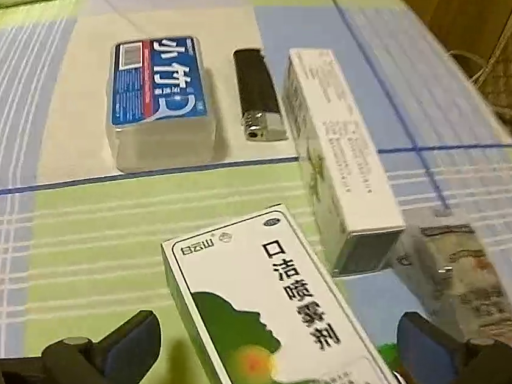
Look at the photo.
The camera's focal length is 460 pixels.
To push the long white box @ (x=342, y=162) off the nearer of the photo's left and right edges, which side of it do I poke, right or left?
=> left
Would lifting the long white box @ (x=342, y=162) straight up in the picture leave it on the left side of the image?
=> no
